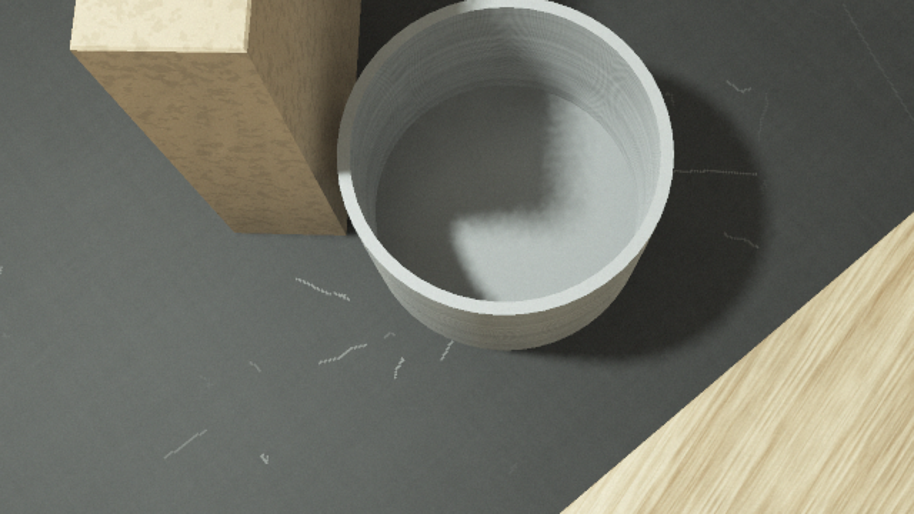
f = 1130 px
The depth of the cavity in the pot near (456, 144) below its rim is 61 mm.
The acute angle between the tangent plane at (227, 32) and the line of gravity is 90 deg.
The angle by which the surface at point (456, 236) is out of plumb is 90 deg.
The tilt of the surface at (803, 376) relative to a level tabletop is 0 deg.
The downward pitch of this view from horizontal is 76 deg.
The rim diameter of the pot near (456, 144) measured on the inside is 94 mm.
